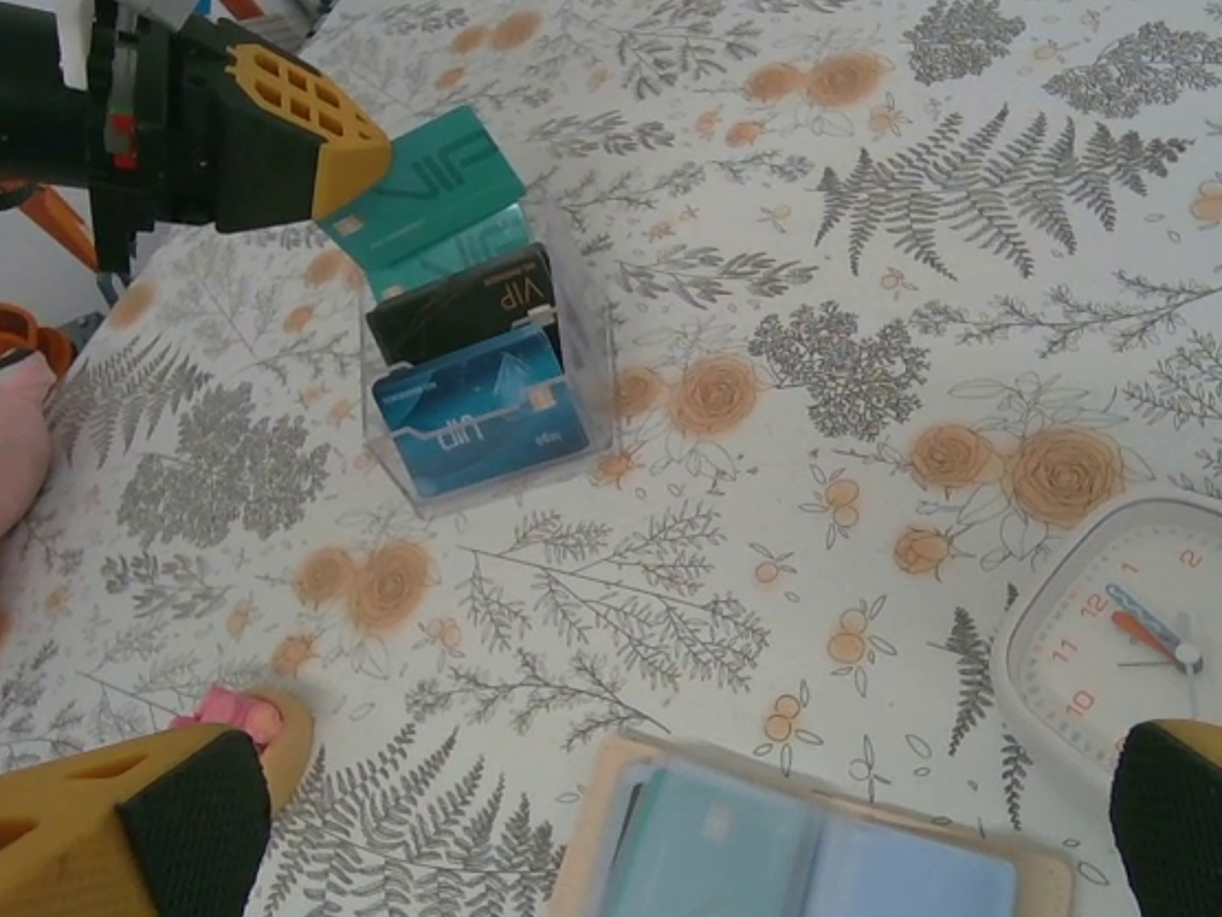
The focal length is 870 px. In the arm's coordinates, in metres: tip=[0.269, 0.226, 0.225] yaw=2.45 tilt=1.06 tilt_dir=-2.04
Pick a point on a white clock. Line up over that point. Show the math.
White clock: pixel (1183, 608)
Going straight down, the gripper lands at: (943, 900)
Error right in the picture ≈ 0.081 m
Error up in the picture ≈ 0.070 m
Picture right, in the arm's axes = (cos(yaw), sin(yaw)) = (cos(2.45), sin(2.45)) = (-0.770, 0.638)
Picture up, in the arm's axes = (-sin(yaw), cos(yaw)) = (-0.638, -0.770)
Move = error right · picture right + error up · picture up = 0.081 · (-0.770, 0.638) + 0.070 · (-0.638, -0.770) = (-0.107, -0.002) m
Goal = tip + move = (0.269, 0.226) + (-0.107, -0.002) = (0.162, 0.224) m
Length of the move = √((-0.107)² + (-0.002)²) = 0.107 m
Lined up already (within 0.02 m)? 0.107 ≥ 0.02, so no
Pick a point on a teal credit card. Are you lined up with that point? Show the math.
Teal credit card: pixel (451, 179)
Going straight down, the gripper lands at: (943, 900)
Error right in the picture ≈ -0.152 m
Error up in the picture ≈ 0.276 m
Picture right, in the arm's axes = (cos(yaw), sin(yaw)) = (cos(2.45), sin(2.45)) = (-0.770, 0.638)
Picture up, in the arm's axes = (-sin(yaw), cos(yaw)) = (-0.638, -0.770)
Move = error right · picture right + error up · picture up = -0.152 · (-0.770, 0.638) + 0.276 · (-0.638, -0.770) = (-0.059, -0.309) m
Goal = tip + move = (0.269, 0.226) + (-0.059, -0.309) = (0.210, -0.083) m
Length of the move = √((-0.059)² + (-0.309)²) = 0.315 m
Lined up (within 0.02 m)? 0.315 ≥ 0.02, so no
